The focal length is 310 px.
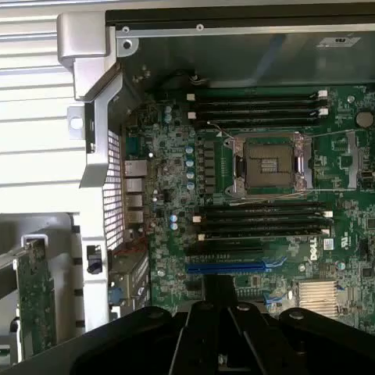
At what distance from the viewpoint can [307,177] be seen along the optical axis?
34.3 centimetres

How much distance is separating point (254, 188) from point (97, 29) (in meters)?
0.228

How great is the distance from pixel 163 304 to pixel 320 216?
20.9 centimetres

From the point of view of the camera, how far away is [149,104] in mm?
358

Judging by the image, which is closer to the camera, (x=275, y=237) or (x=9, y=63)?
(x=275, y=237)

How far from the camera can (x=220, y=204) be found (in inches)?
13.99

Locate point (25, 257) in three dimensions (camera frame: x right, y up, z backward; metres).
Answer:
(-0.163, -0.070, -0.310)

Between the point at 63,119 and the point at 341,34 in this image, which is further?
the point at 63,119

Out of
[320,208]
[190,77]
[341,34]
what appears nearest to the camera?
[341,34]

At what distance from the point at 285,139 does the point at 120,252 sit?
22.0 cm

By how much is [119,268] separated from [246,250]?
154 millimetres

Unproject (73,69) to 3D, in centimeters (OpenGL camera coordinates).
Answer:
(-7.8, 8.2, -21.4)

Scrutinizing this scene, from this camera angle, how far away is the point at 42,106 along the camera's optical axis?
383 millimetres

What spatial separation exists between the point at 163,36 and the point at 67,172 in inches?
9.28

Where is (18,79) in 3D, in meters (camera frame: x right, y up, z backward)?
(-0.209, 0.134, -0.383)

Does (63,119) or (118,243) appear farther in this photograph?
(63,119)

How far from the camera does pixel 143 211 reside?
35.3cm

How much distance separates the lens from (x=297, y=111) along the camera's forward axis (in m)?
0.351

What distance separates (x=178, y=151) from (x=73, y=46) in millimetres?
172

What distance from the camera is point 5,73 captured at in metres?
0.384

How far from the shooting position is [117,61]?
214 millimetres

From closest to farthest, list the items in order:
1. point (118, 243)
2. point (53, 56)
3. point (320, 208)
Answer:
point (118, 243), point (320, 208), point (53, 56)

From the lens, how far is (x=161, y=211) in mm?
356
